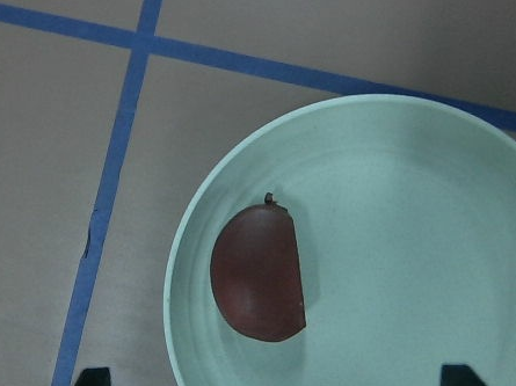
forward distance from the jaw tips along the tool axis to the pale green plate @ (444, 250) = 10.9 centimeters
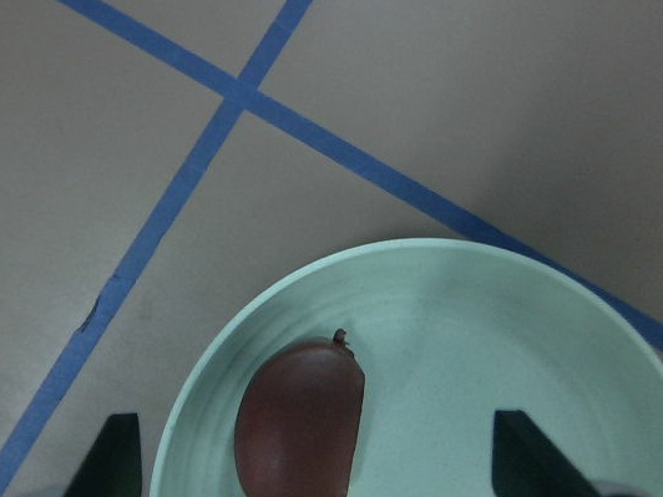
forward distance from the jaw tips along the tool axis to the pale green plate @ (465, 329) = 7.0 centimeters
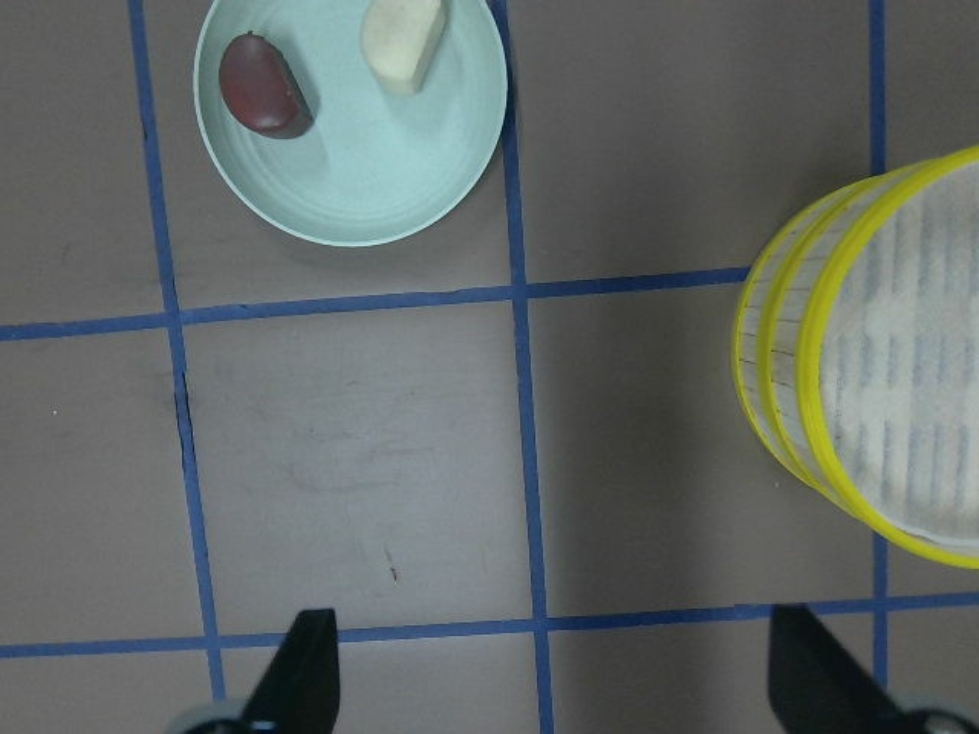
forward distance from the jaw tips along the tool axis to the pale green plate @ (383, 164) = 33.3 centimeters
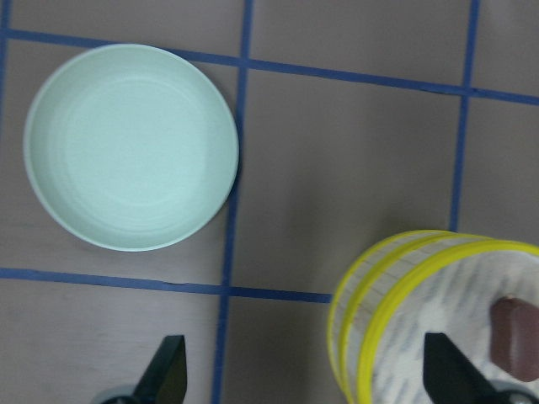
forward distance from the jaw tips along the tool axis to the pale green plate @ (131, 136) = 26.3 centimeters
